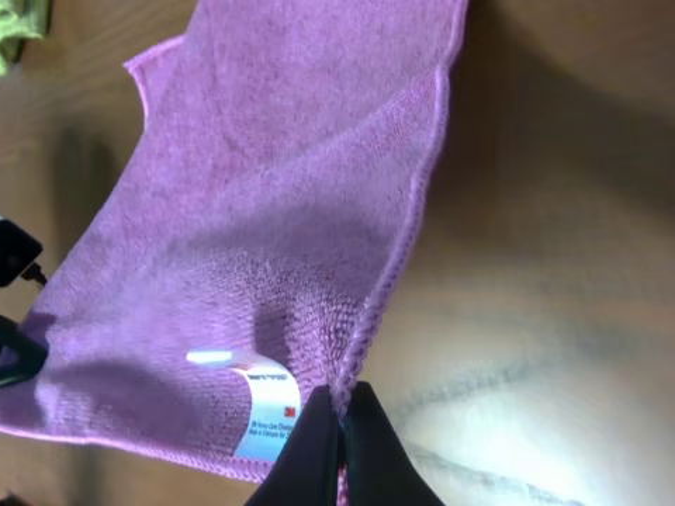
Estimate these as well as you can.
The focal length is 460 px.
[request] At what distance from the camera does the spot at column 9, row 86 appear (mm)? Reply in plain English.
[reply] Measured from the camera, the spot at column 9, row 86 is 502 mm away.
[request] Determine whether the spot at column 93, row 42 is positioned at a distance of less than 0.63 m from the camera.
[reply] yes
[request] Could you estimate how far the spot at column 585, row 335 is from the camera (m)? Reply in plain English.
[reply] From the lens, the spot at column 585, row 335 is about 0.160 m away.
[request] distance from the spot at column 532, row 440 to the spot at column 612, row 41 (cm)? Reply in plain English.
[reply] The vector from the spot at column 532, row 440 to the spot at column 612, row 41 has a length of 14.5 cm.
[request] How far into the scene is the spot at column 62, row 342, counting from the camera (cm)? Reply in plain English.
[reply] The spot at column 62, row 342 sits 27.2 cm from the camera.
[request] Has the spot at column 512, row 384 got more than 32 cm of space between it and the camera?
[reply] no
